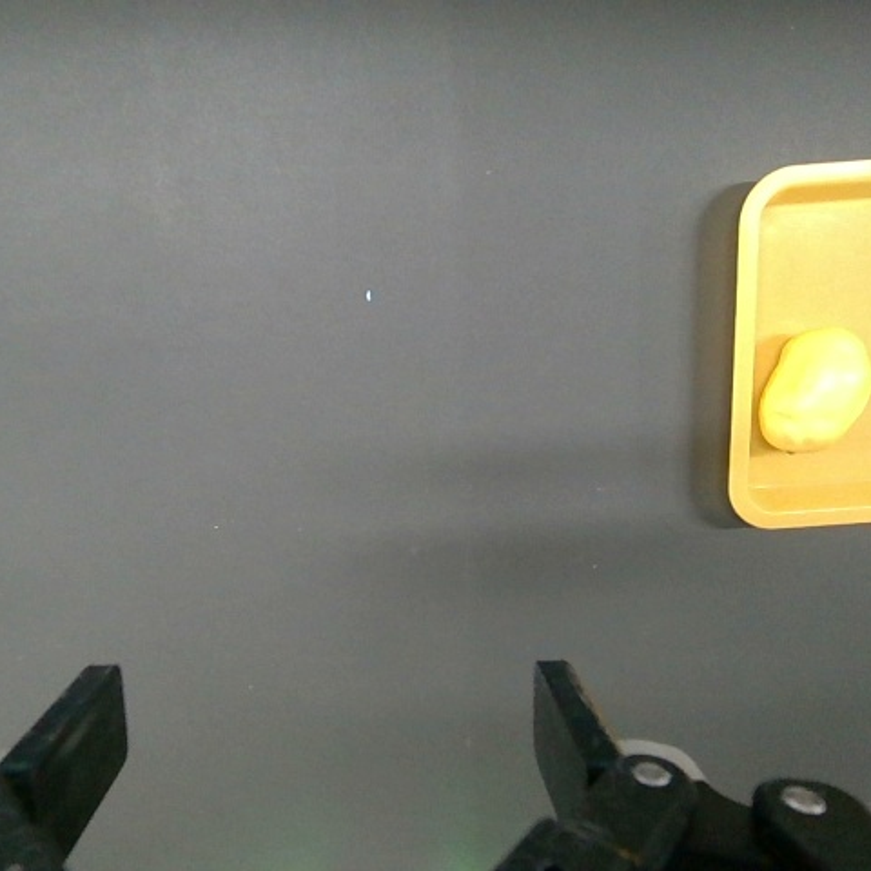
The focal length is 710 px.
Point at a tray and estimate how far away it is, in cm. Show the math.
Pixel: (844, 244)
Edge pixels: (840, 164), (840, 523)
Size in pixels = 523 - 164 = 359 px
Physical size ≈ 25.6 cm
Distance = focal length · physical size / size in pixels = 710 · 25.6 / 359 = 50.6 cm
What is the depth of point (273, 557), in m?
0.56
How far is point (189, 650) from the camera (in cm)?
58.2
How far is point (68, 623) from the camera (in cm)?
57.6
